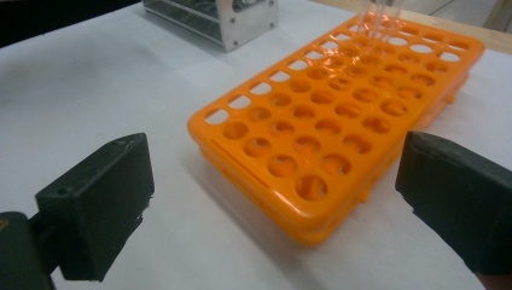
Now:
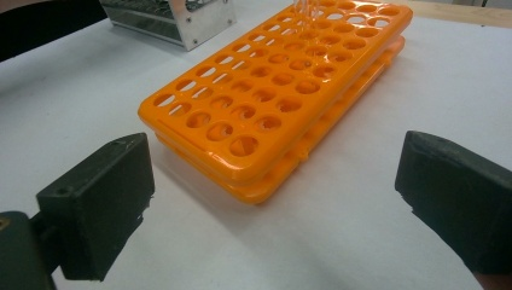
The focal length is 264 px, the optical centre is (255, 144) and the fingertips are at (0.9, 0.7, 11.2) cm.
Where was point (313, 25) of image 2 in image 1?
[375, 49]
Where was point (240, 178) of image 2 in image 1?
[308, 225]
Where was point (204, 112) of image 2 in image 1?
[263, 139]
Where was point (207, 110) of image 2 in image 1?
[266, 137]
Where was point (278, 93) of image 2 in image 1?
[344, 127]
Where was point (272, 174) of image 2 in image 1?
[336, 220]
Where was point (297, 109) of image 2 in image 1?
[367, 150]
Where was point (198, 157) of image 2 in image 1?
[260, 192]
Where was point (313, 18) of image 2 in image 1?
[373, 40]
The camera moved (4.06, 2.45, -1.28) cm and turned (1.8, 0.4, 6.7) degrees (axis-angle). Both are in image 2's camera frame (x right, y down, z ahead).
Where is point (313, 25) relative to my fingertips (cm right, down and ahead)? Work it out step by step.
Same point in image 1: (375, 49)
Lens distortion: small
With the camera's turn undone = (375, 49) rotated by (-1.8, -0.4, -6.7) degrees = (360, 46)
Parallax in x = 360 - 313 = 47 px
Pixels from centre = 360 - 255 = 105 px
Depth = (focal length * move right - pixels from centre * move ahead) / parallax = (264 * 4.06 - 105 * (-1.28)) / 47 = (1071.84 - (-134.4)) / 47 = 1206.24 / 47 = 25.7 cm
Right of the camera = (x - centre x) * depth / focal length = (313 - 255) * 25.7 / 264 = 5.6 cm
Down from the camera = (y - centre y) * depth / focal length = (25 - 144) * 25.7 / 264 = -11.6 cm
From the fingertips = (right, down, depth) - fingertips = (5.6, -11.6, 25.7) - (0.9, 0.7, 11.2) = (4.7, -12.3, 14.5) cm
Between the fingers? no
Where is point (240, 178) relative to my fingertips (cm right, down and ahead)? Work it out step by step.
Same point in image 1: (308, 225)
Lens distortion: small
With the camera's turn undone = (308, 225) rotated by (-1.8, -0.4, -6.7) degrees = (316, 227)
Parallax in x = 316 - 240 = 76 px
Pixels from centre = 316 - 255 = 61 px
Depth = (focal length * move right - pixels from centre * move ahead) / parallax = (264 * 4.06 - 61 * (-1.28)) / 76 = (1071.84 - (-78.08)) / 76 = 1149.92 / 76 = 15.1 cm
Right of the camera = (x - centre x) * depth / focal length = (240 - 255) * 15.1 / 264 = -0.9 cm
Down from the camera = (y - centre y) * depth / focal length = (178 - 144) * 15.1 / 264 = 1.9 cm
From the fingertips = (right, down, depth) - fingertips = (-0.9, 1.9, 15.1) - (0.9, 0.7, 11.2) = (-1.8, 1.2, 3.9) cm
Between the fingers? no
